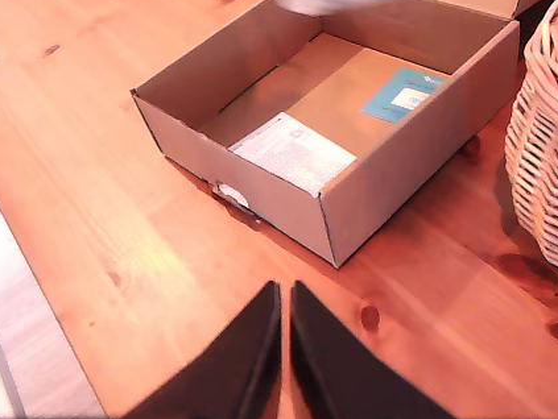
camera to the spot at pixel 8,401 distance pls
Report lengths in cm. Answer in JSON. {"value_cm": 36.4}
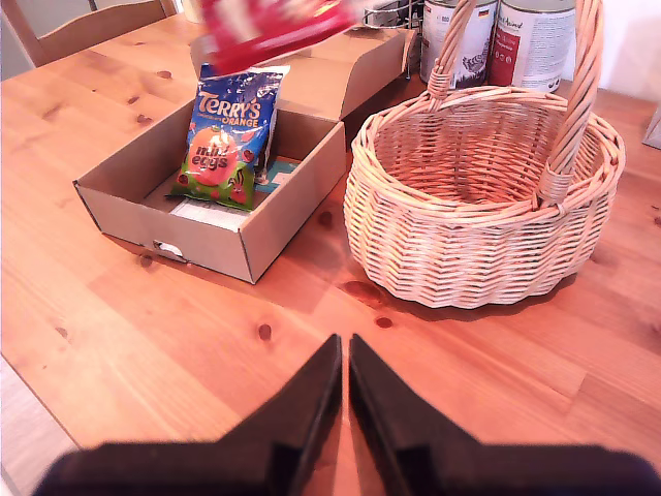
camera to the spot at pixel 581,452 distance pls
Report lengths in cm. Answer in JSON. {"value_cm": 5.6}
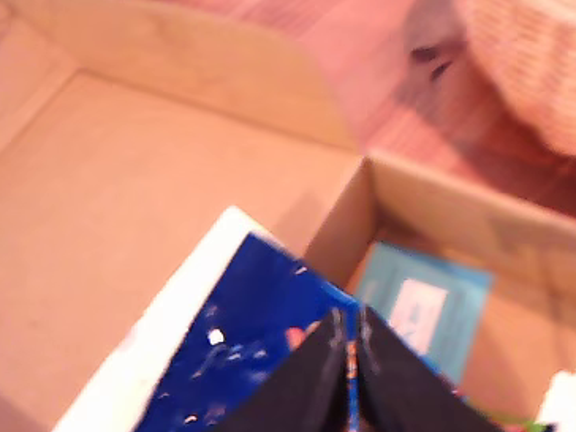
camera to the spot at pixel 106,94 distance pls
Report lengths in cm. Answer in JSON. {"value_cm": 39.5}
